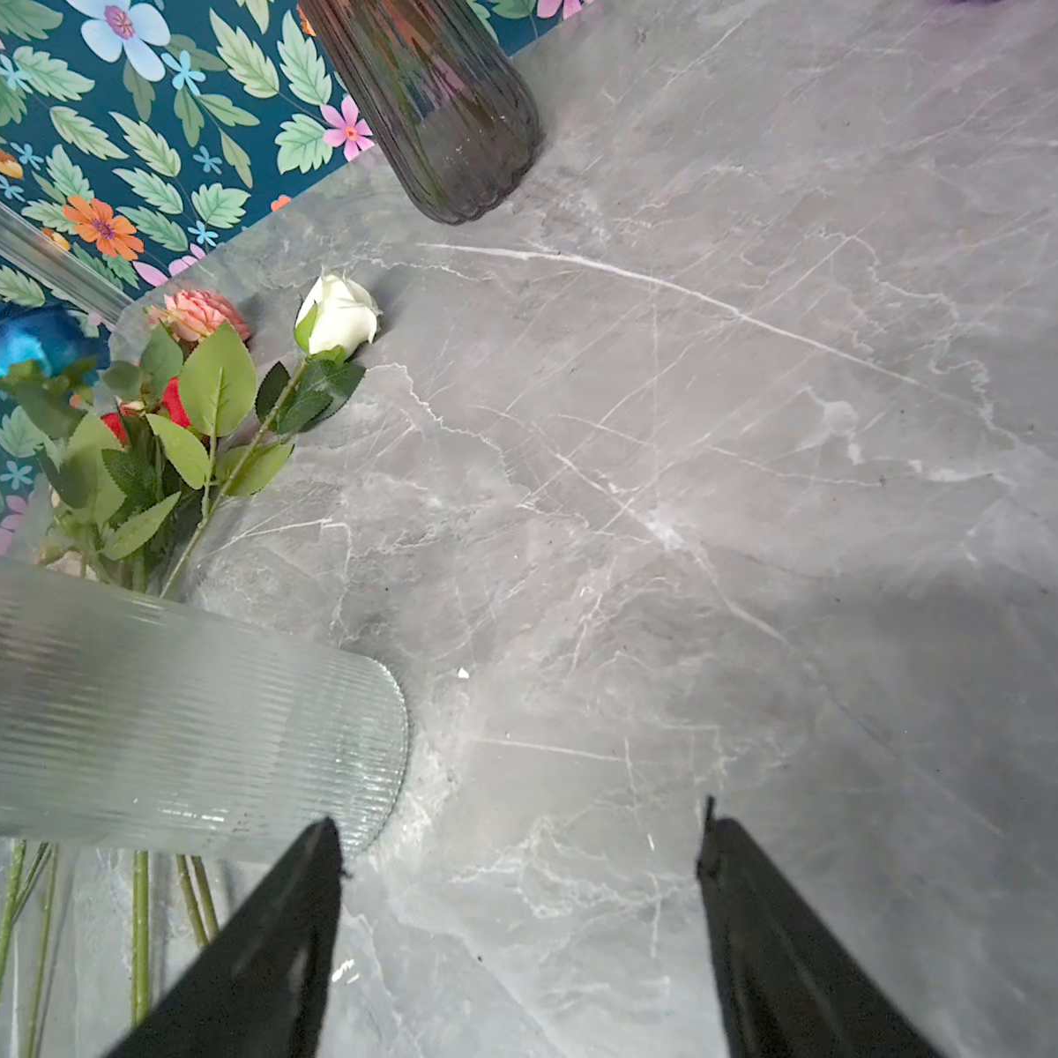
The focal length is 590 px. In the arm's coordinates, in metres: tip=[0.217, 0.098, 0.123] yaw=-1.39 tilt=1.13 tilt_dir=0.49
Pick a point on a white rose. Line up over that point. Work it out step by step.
White rose: at (339, 310)
Where the gripper would land: (722, 878)
Offset right in the image ≈ -0.175 m
Offset up in the image ≈ 0.301 m
Image right, in the arm's axes = (cos(yaw), sin(yaw)) = (cos(-1.39), sin(-1.39)) = (0.180, -0.984)
Image up, in the arm's axes = (-sin(yaw), cos(yaw)) = (0.984, 0.180)
Move = offset right * image right + offset up * image up = -0.175 * (0.180, -0.984) + 0.301 * (0.984, 0.180) = (0.265, 0.226) m
Target = tip + move = (0.217, 0.098) + (0.265, 0.226) = (0.482, 0.324) m
Length of the move = sqrt(0.265^2 + 0.226^2) = 0.348 m
Lined up before moving (within 0.02 m)? 0.348 >= 0.02, so no
